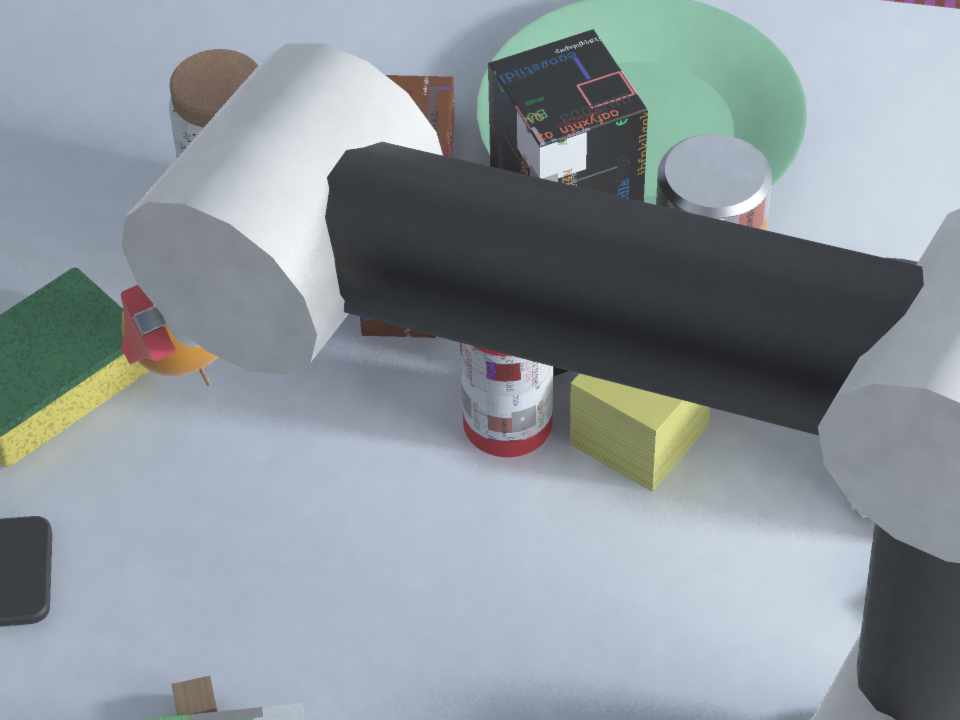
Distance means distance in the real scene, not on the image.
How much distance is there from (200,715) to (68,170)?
44.2 centimetres

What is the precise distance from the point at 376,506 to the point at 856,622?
0.925 feet

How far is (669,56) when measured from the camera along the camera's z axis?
168.2 centimetres

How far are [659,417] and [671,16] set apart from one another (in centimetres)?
37.1

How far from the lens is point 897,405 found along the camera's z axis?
39.13 inches

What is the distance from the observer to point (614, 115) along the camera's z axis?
137.2 centimetres

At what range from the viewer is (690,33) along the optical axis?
168.4cm

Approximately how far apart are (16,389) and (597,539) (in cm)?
35.0

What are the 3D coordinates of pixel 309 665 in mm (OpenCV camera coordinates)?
(-94, 169, 1398)

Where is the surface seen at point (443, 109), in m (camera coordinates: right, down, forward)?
(-0.023, -0.160, 1.613)

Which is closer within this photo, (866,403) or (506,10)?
(866,403)

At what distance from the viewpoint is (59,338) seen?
1.501 metres

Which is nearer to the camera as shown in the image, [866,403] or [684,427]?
[866,403]

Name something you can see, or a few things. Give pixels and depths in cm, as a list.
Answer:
- block (194,696): 136.2 cm

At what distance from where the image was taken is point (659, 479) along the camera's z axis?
1467 mm

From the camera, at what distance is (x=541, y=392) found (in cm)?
145.0

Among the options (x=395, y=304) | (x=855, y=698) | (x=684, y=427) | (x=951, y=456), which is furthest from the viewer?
(x=684, y=427)

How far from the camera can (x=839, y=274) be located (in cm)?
104.0
